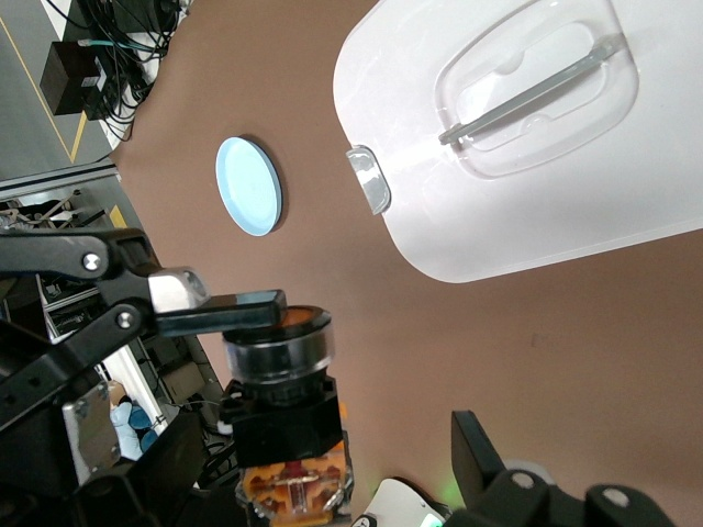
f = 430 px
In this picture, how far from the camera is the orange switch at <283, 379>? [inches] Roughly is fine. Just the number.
9
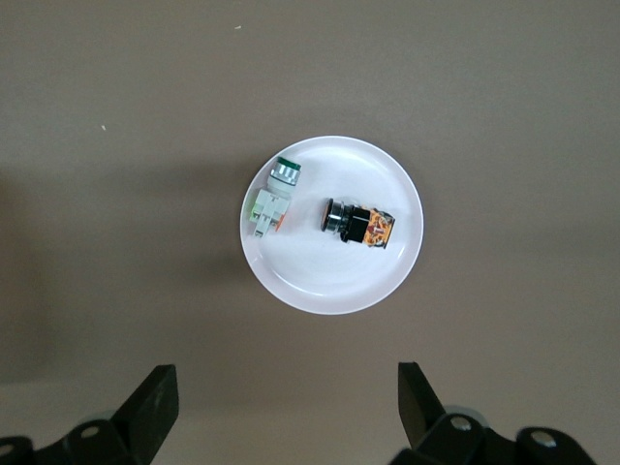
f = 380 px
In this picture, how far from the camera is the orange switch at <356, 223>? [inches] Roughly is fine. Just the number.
14
